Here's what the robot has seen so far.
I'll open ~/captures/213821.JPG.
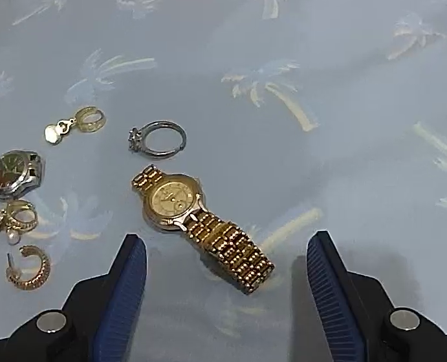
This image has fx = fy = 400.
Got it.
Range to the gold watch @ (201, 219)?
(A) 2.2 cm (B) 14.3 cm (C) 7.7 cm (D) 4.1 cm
B
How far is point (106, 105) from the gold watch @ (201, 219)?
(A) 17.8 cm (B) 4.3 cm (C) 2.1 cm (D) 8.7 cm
D
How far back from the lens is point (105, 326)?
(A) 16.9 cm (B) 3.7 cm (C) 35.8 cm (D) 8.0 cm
D
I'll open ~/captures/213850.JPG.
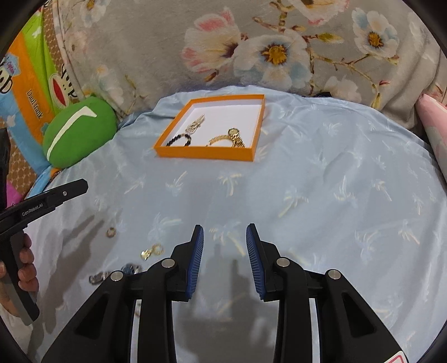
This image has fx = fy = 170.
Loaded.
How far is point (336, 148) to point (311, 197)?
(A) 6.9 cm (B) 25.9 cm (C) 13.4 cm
C
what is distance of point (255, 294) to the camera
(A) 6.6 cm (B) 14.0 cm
B
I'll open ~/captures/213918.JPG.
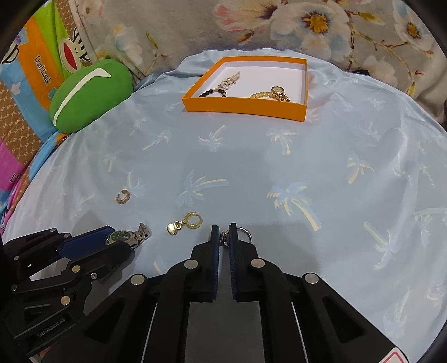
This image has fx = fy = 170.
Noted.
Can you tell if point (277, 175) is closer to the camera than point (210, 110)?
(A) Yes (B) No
A
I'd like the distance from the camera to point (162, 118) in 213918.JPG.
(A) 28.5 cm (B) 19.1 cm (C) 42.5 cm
A
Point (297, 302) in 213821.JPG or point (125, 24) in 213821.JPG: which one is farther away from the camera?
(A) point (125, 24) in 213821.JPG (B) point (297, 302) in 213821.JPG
A
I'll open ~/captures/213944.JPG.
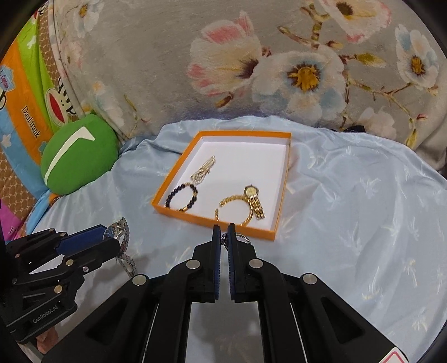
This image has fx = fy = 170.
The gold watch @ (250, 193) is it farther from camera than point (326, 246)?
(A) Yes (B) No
A
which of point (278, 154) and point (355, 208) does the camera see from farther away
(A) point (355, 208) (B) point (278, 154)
B
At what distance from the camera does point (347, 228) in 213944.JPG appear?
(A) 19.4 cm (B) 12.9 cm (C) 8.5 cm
A
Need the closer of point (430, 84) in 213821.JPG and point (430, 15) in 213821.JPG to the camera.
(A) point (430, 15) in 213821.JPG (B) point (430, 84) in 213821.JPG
B
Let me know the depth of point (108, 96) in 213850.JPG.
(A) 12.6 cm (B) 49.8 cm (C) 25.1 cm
B
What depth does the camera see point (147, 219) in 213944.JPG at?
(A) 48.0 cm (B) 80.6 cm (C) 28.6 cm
C
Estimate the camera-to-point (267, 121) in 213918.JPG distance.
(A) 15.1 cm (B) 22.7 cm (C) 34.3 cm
B
